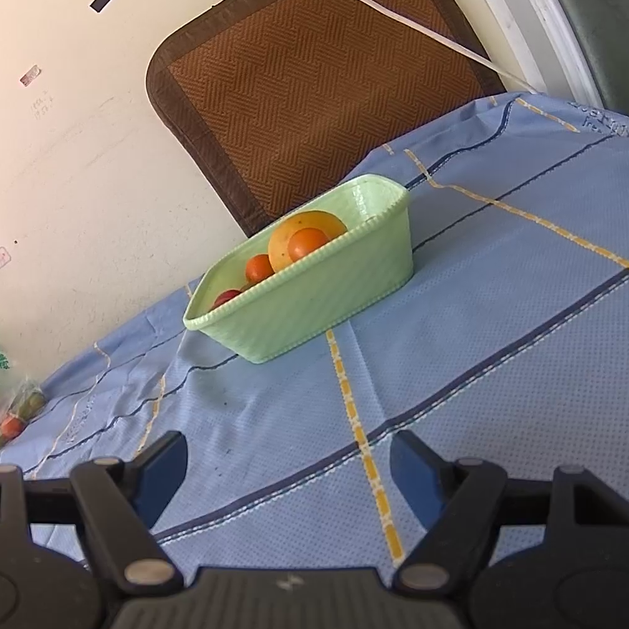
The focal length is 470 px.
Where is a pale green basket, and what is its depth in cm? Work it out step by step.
Pixel: (367, 262)
Opposite edges: (204, 332), (407, 213)
Apparent span = √((407 - 204)² + (332 - 213)²) = 235 px
True span ≈ 14.8 cm
Depth = focal length · true span / apparent span = 470 · 14.8 / 235 = 29.6 cm
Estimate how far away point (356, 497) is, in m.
0.18
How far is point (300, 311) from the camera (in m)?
0.29
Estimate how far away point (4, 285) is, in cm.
59.4
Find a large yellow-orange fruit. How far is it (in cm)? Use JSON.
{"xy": [273, 251], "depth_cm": 33.9}
